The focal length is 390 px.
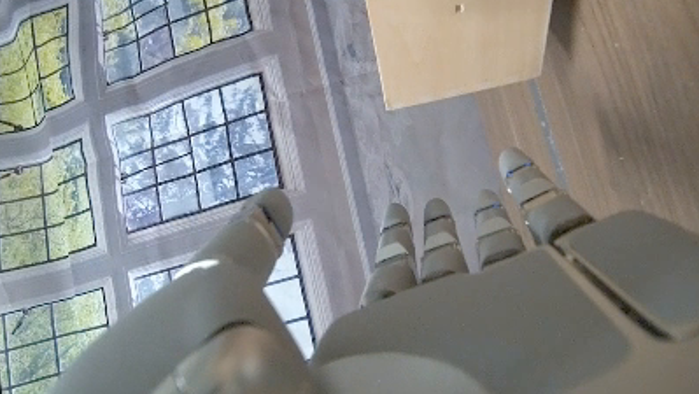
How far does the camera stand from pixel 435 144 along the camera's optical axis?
0.551 m

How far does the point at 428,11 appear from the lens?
0.178 meters

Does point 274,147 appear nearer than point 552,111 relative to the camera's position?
No

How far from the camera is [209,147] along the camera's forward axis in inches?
24.29

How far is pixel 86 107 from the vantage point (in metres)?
0.692

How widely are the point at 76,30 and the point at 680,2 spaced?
85.2cm

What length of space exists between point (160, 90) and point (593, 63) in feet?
2.075

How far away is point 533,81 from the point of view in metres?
0.282

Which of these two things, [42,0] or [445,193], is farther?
[42,0]

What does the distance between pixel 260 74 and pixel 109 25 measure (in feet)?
0.965

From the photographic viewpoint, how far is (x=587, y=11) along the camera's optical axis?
17.8 centimetres

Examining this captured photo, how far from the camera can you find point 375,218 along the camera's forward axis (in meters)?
0.557

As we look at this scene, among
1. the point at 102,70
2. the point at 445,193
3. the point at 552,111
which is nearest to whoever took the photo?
the point at 552,111

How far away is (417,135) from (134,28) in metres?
0.498

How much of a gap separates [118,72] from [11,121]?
26.3cm

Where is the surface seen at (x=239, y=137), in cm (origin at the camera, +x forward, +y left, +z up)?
(60.5, 16.4, 8.4)

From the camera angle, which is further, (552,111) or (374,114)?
(374,114)

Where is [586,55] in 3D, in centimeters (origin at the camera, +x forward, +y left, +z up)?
(19.2, -12.5, 6.9)

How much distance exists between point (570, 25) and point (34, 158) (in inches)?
34.89

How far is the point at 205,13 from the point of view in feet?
2.075

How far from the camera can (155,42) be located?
656 mm

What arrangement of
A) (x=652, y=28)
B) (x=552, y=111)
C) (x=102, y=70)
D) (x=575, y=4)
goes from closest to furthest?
(x=652, y=28)
(x=575, y=4)
(x=552, y=111)
(x=102, y=70)

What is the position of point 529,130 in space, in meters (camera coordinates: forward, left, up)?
(0.328, -0.160, 0.054)
